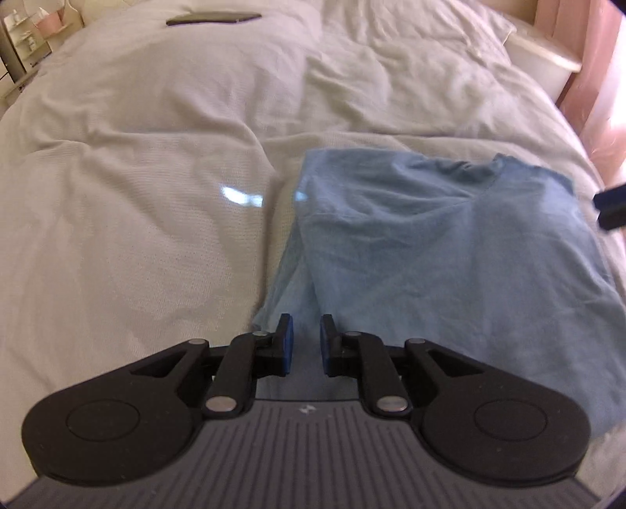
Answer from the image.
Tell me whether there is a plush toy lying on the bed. No, there is no plush toy on the bed.
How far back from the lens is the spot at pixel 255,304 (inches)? about 7.8in
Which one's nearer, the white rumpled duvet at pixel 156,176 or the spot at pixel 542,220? the spot at pixel 542,220
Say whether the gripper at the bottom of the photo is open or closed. Slightly open
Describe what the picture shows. A black two-fingered gripper is over a bed with a rumpled white cover, where a light blue garment is spread out and a dark flat object lies near the far end, with pink curtains at the right.
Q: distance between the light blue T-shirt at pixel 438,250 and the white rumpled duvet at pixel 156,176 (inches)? about 10.1in
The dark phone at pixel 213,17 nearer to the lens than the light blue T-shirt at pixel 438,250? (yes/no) no
